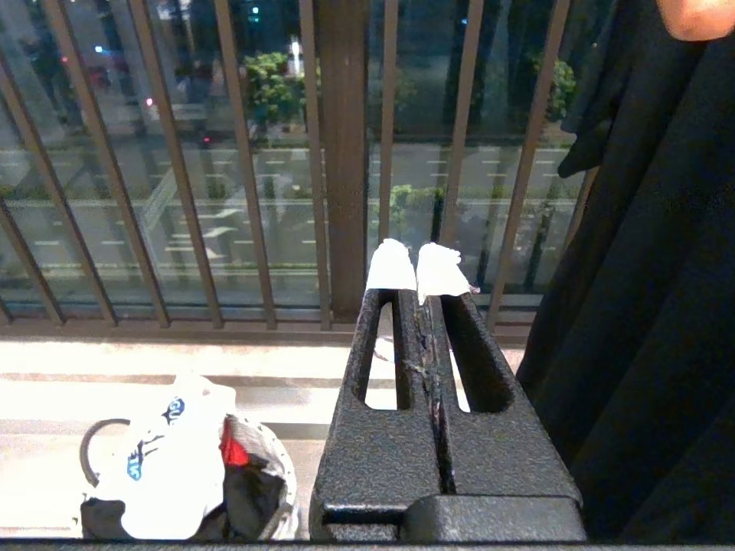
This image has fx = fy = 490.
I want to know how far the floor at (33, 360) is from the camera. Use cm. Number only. 117.9
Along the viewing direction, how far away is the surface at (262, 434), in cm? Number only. 97.5
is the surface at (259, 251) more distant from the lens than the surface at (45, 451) no
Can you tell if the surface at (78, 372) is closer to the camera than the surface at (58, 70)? no
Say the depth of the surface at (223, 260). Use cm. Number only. 110.6
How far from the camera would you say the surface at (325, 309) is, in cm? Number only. 112.7
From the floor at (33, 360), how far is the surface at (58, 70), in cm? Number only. 70.5
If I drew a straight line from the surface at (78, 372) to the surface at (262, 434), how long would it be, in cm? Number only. 50.7
